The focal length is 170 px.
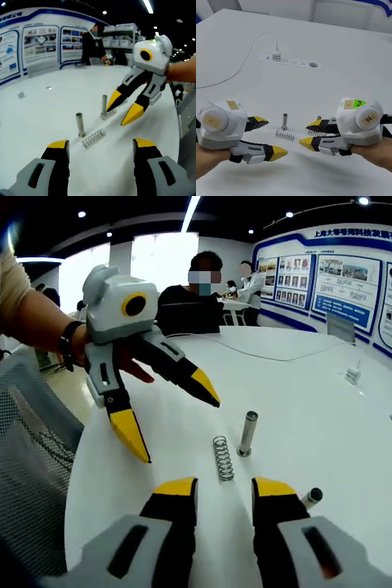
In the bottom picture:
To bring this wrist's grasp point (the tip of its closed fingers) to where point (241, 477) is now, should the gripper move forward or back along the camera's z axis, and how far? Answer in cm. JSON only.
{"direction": "forward", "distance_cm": 3.6}

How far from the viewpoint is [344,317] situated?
147.5 cm

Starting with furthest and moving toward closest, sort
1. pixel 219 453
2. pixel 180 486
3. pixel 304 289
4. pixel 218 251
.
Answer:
pixel 218 251, pixel 304 289, pixel 219 453, pixel 180 486

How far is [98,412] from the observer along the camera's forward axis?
9.92 inches

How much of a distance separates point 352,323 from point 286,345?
1357mm

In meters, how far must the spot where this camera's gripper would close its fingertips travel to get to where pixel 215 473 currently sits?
0.048

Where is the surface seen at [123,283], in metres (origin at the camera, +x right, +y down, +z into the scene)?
(-0.071, -0.099, 0.127)

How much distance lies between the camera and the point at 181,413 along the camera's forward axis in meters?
0.247

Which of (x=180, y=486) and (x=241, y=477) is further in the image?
(x=241, y=477)

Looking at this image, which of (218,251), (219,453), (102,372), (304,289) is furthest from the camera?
(218,251)

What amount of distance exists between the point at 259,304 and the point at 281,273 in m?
1.379

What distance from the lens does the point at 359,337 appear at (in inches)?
51.52

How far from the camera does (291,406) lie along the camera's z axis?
250mm

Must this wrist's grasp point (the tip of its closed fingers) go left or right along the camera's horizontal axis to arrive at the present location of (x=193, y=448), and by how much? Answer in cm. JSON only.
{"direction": "left", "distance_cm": 3.0}

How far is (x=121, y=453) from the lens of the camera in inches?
7.42

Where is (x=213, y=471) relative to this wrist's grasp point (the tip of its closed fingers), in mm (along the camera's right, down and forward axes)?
(-9, 17, 45)

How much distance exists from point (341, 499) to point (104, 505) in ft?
0.828

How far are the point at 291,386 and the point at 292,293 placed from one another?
3.140m

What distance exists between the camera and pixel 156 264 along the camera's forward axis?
3.222 metres

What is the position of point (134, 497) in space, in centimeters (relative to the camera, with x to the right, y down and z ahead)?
(-6.5, 10.3, 14.1)

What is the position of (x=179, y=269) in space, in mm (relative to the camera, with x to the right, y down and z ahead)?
(-531, -2901, 3367)

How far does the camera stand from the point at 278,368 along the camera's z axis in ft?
1.192

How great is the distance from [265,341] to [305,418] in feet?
1.280

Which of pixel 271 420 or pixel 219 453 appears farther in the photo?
pixel 271 420

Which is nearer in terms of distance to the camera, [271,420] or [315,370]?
[271,420]

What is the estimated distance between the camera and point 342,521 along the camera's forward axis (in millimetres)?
86

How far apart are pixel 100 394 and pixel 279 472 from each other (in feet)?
0.630
